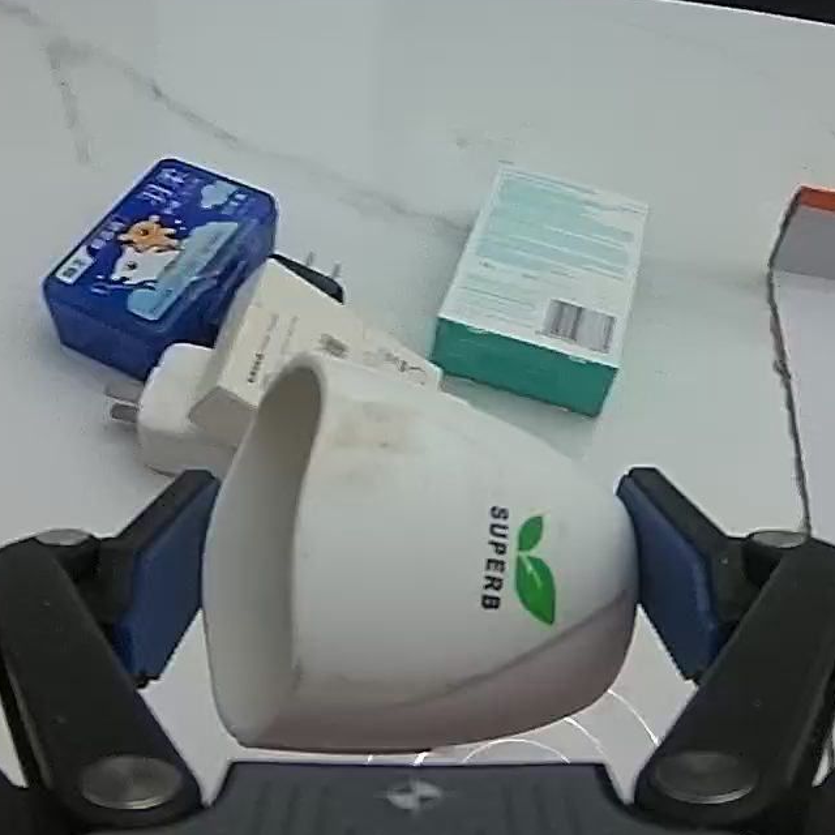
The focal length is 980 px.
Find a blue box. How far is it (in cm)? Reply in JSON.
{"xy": [153, 277], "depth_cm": 35.4}
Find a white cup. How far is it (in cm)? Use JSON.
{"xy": [414, 577], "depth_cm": 11.1}
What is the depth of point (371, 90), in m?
0.505
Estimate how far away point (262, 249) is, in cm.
39.0
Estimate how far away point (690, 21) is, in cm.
59.8
